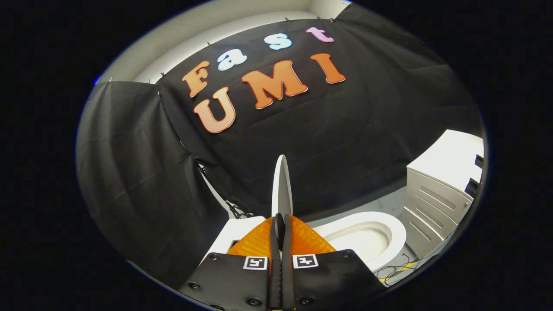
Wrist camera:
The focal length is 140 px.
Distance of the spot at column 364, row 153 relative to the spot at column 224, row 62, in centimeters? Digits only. 147.2
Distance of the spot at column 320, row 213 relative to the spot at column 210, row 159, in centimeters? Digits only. 120.4
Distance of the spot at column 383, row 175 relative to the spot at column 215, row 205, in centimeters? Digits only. 156.8
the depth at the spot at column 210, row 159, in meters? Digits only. 1.191
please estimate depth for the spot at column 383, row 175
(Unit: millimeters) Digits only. 1048
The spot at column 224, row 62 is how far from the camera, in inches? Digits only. 33.1
